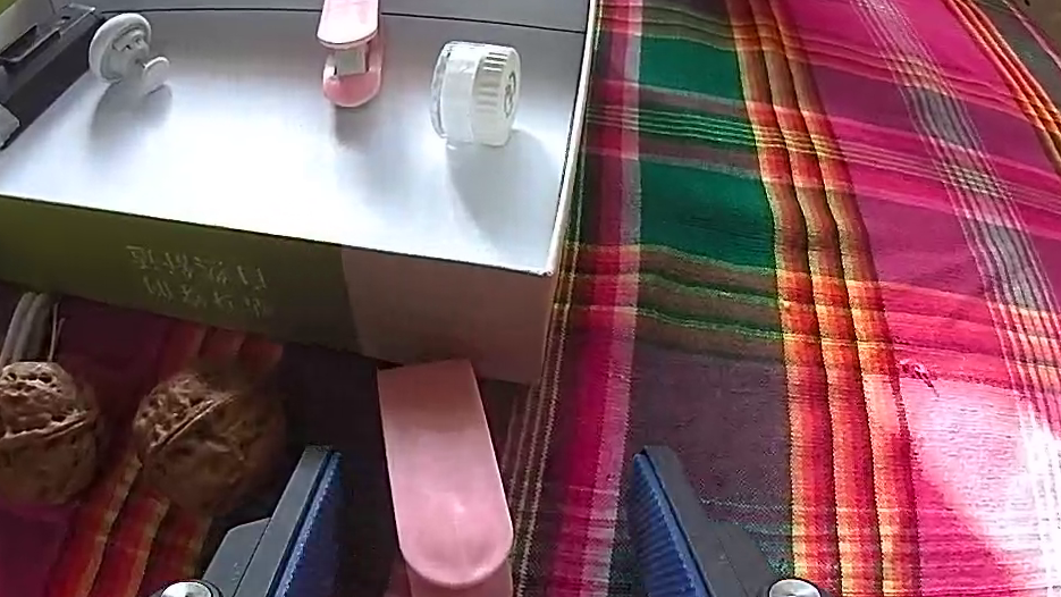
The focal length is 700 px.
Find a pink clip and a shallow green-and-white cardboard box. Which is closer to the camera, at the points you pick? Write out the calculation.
Pink clip: pixel (445, 480), depth ≈ 10.8 cm
Shallow green-and-white cardboard box: pixel (218, 199), depth ≈ 17.9 cm
Compare the depths: 10.8 < 17.9
Closer: pink clip
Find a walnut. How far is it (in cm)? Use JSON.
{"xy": [35, 425], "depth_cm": 11.0}
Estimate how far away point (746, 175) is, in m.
0.19
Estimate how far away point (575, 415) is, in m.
0.14
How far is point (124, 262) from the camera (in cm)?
13.6
